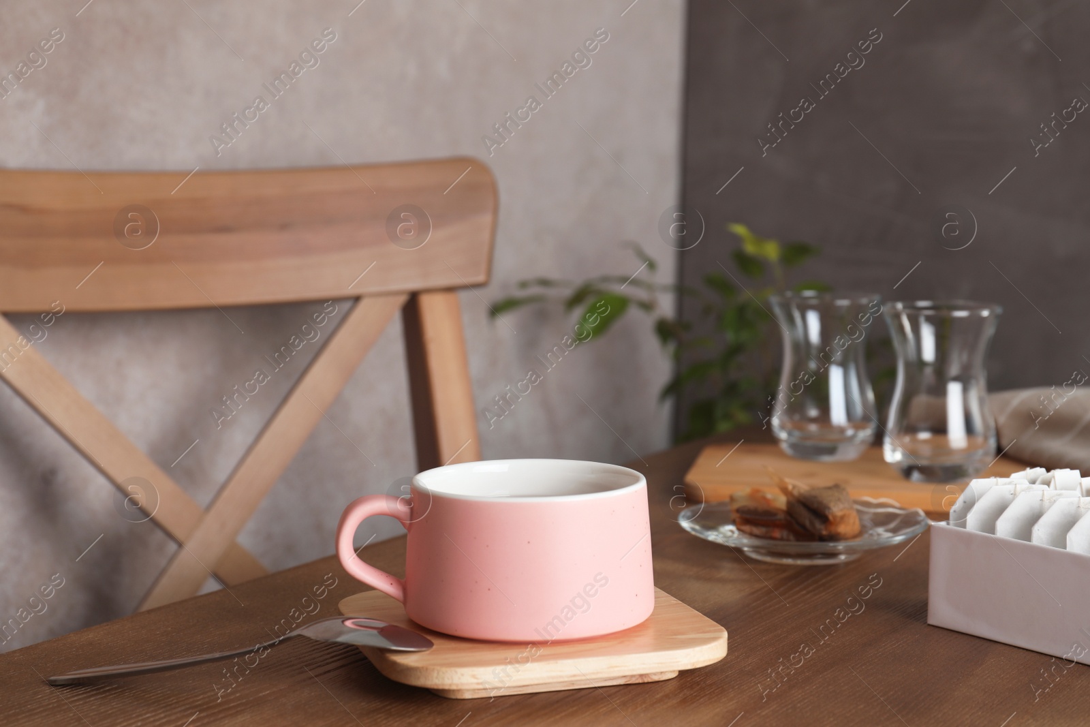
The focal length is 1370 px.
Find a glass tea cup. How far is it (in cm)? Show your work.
Pixel: (941, 390)
Edges: (939, 480), (941, 301)
Size in the image = √((941 − 939)² + (480 − 301)²) = 179 px
Physical size ≈ 11.4 cm
Distance = focal length × physical size / size in the image = 1370 × 11.4 / 179 = 87.3 cm
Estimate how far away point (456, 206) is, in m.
0.96
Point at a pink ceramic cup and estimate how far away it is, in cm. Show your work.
Pixel: (518, 548)
Edges: (337, 544), (648, 552)
Size in the image = √((648 − 337)² + (552 − 544)²) = 311 px
Physical size ≈ 12.4 cm
Distance = focal length × physical size / size in the image = 1370 × 12.4 / 311 = 54.6 cm
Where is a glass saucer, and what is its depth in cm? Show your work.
Pixel: (872, 532)
Edges: (687, 530), (926, 528)
Size in the image = √((926 − 687)² + (530 − 528)²) = 239 px
Physical size ≈ 12.6 cm
Distance = focal length × physical size / size in the image = 1370 × 12.6 / 239 = 72.2 cm
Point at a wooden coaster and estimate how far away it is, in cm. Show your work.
Pixel: (548, 661)
Edges: (368, 657), (724, 651)
Size in the image = √((724 − 368)² + (657 − 651)²) = 356 px
Physical size ≈ 14.0 cm
Distance = focal length × physical size / size in the image = 1370 × 14.0 / 356 = 53.9 cm
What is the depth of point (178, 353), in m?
1.04
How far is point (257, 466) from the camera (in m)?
0.93
